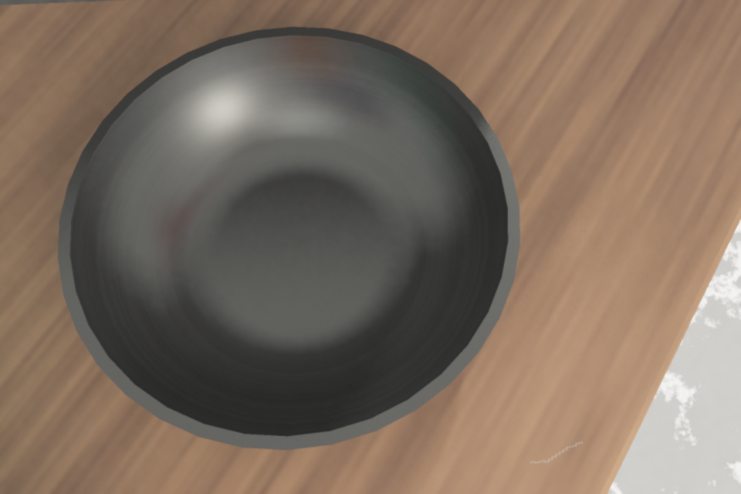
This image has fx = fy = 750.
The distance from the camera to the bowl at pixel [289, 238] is 0.21 m.
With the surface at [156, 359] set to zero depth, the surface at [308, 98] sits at 0.03 m.
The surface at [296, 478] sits 0.19 m from the camera.
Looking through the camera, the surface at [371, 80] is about 0.21 m away.
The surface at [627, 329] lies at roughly 0.21 m from the camera.
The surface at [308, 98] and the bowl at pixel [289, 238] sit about 0.04 m from each other.
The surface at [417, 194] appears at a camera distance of 0.21 m.
